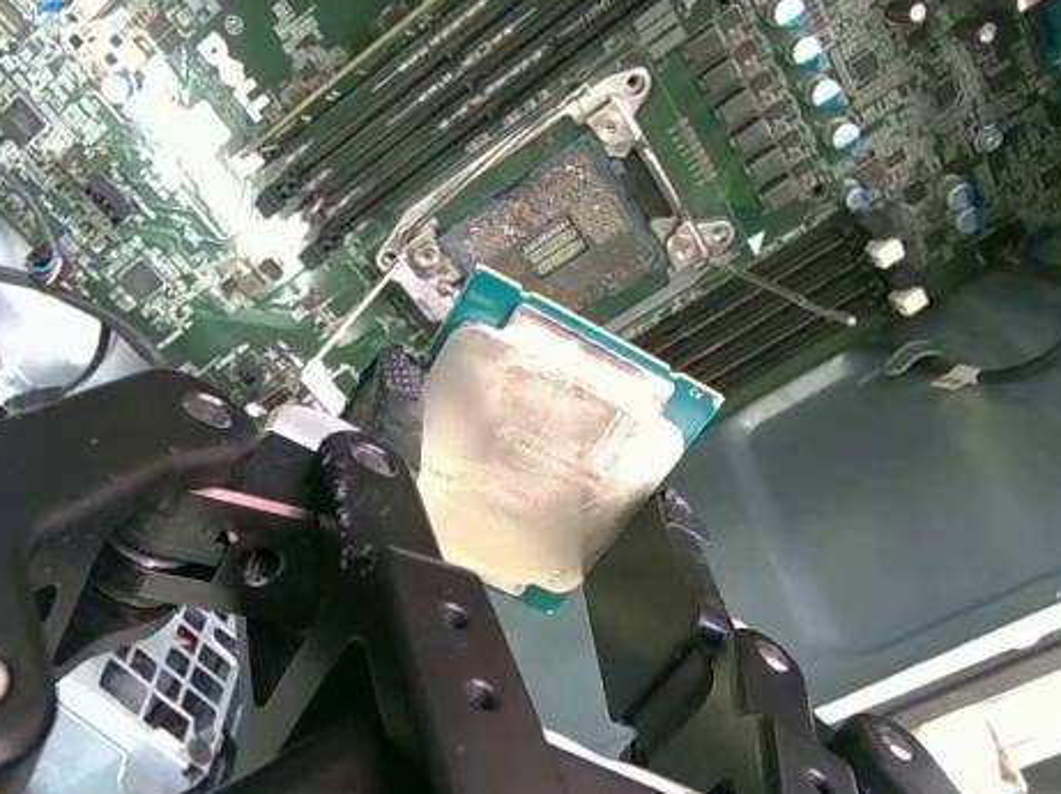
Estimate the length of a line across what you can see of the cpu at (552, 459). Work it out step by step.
Actual size ≈ 4.0 cm
Edges: (422, 387), (639, 508)
Apparent size = √((639 - 422)² + (508 - 387)²) = 248 px
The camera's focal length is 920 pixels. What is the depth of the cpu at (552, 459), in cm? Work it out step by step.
Depth = focal length × actual size / apparent size = 920 × 4.0 / 248 = 14.8 cm
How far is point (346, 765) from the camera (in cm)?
7.5
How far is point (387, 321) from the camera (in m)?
0.319
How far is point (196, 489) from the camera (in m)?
0.101
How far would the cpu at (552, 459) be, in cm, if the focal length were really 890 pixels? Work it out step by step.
Depth = focal length × actual size / apparent size = 890 × 4.0 / 248 = 14.4 cm
